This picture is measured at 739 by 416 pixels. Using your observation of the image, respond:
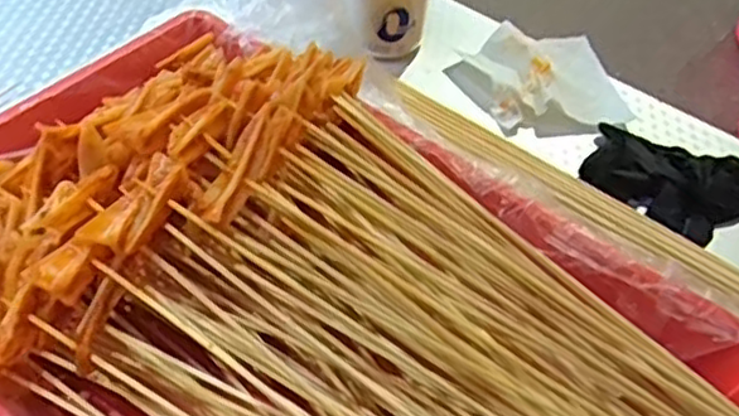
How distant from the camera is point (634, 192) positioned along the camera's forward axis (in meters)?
0.51

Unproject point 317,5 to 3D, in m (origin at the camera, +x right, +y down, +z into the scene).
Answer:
(-0.032, -0.123, 0.478)

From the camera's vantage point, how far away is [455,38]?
0.65m

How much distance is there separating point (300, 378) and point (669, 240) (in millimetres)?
249

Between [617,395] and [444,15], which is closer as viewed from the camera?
[617,395]

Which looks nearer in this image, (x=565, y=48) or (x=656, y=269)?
(x=656, y=269)

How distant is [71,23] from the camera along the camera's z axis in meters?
0.60

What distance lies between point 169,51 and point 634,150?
0.31 meters

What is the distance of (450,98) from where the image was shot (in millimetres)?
598

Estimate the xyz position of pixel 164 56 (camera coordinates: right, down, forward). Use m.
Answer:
(-0.128, -0.095, 0.490)

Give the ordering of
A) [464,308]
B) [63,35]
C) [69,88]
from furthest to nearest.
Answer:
[63,35] → [69,88] → [464,308]

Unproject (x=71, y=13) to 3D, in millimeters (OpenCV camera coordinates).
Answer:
(-233, -152, 614)

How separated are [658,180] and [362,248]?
0.23 metres

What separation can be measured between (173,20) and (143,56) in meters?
0.04

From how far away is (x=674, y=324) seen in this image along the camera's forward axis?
383 millimetres

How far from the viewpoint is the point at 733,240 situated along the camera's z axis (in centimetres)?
51.1

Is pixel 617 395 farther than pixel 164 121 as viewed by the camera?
Yes

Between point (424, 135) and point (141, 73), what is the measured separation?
0.18m

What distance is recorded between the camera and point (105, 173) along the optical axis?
315 mm

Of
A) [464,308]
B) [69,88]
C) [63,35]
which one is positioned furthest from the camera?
[63,35]

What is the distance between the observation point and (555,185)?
51.2 cm

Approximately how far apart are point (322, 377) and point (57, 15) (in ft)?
1.29

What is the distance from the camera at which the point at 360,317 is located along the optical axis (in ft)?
1.26
